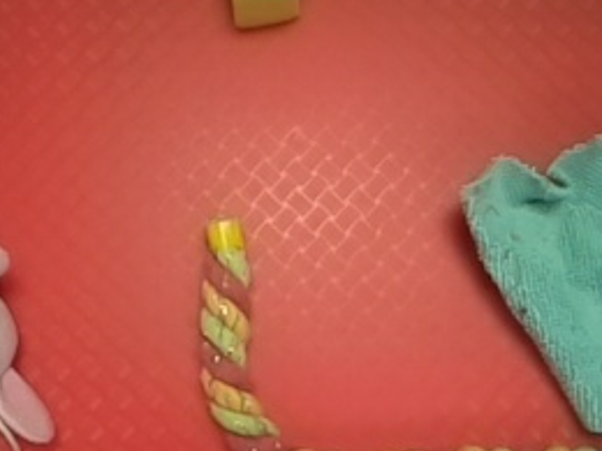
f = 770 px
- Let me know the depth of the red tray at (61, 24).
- 0.308 m
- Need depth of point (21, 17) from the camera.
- 0.308 m
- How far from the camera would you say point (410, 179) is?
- 0.298 m
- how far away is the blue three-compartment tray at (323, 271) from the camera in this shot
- Not visible
